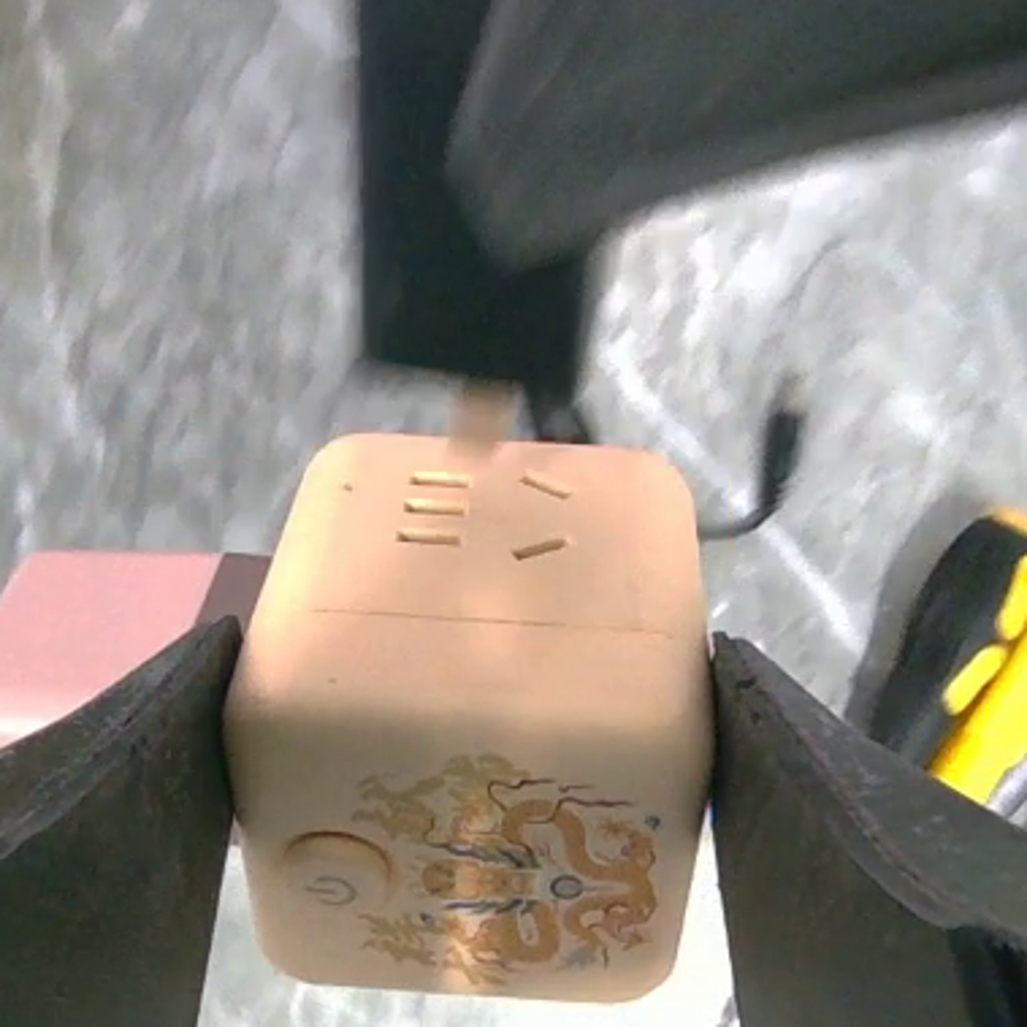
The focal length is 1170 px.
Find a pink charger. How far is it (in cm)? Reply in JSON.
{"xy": [98, 605], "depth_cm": 17.1}
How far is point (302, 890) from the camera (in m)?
0.14
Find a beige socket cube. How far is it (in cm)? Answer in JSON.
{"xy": [464, 719], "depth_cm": 12.5}
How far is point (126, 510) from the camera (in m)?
0.28
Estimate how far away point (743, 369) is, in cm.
30.4
